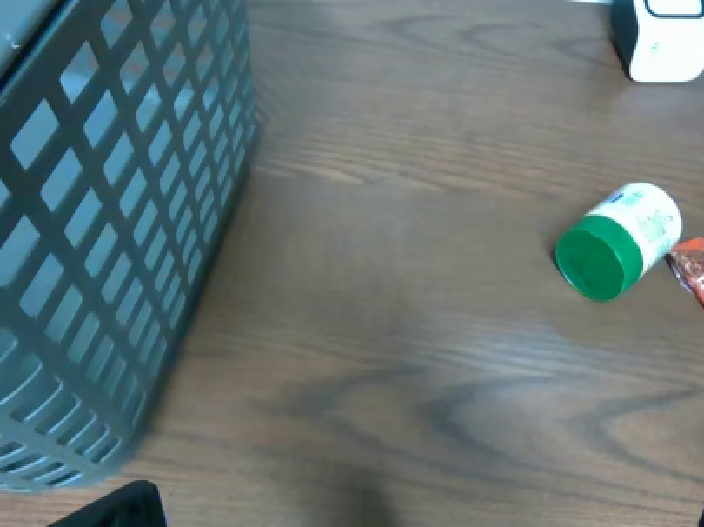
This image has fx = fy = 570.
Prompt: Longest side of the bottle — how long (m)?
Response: 0.102m

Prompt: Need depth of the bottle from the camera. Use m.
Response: 0.420m

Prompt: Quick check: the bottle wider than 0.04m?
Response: Yes

